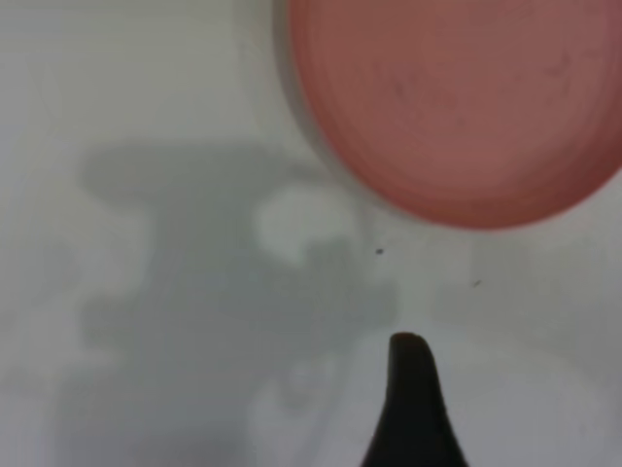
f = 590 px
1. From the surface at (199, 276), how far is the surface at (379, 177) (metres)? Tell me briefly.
~0.104 m
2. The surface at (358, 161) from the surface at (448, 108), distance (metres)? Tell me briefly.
Best guess: 0.057 m.
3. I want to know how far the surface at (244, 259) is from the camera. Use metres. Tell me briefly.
Approximately 0.302 m.
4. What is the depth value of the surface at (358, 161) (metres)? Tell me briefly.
0.299 m, roughly.
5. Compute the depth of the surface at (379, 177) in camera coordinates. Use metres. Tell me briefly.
Roughly 0.302 m.
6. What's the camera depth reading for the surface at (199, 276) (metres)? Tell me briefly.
Somewhere near 0.298 m.
